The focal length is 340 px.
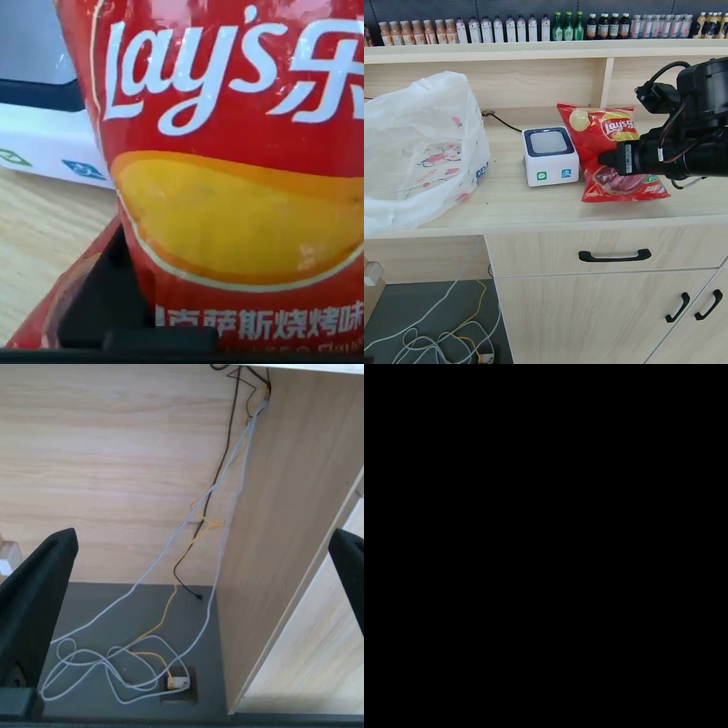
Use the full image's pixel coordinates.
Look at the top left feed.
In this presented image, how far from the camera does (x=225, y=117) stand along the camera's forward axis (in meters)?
0.060

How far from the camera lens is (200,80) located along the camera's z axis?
6.0 cm

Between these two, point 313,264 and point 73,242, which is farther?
point 73,242

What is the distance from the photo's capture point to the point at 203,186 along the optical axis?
0.062m

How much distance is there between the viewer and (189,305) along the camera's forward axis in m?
0.068

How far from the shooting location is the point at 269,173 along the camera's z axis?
5.9cm

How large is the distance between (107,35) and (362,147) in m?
0.053

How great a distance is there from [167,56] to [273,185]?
30mm

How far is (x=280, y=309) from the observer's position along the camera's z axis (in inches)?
2.53

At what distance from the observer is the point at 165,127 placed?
63mm

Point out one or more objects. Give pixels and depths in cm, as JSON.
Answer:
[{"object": "scanner", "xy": [14, 80], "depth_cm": 15.8}, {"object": "chips bag", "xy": [240, 173], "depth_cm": 6.0}]

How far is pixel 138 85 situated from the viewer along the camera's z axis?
0.065m

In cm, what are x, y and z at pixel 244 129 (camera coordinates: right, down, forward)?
(1.1, -0.9, 5.9)

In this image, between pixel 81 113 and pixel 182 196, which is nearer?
pixel 182 196

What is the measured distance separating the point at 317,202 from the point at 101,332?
4.9 centimetres

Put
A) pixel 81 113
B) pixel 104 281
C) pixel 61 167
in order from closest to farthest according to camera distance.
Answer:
1. pixel 104 281
2. pixel 81 113
3. pixel 61 167

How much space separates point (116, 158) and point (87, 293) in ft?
0.103

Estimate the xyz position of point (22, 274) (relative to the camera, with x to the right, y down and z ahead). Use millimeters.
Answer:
(-86, 50, 199)
